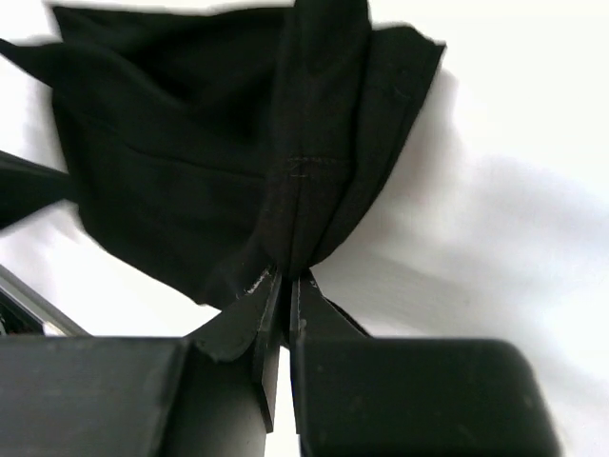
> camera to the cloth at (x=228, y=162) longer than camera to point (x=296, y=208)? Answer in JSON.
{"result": true}
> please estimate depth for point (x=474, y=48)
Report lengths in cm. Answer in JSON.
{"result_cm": 14.9}
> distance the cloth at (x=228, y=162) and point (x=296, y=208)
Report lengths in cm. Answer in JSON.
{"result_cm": 9.4}
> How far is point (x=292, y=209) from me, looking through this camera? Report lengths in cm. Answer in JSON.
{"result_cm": 15.0}
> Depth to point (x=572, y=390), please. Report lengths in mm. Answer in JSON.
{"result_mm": 173}
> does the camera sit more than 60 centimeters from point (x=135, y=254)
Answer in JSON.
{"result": false}
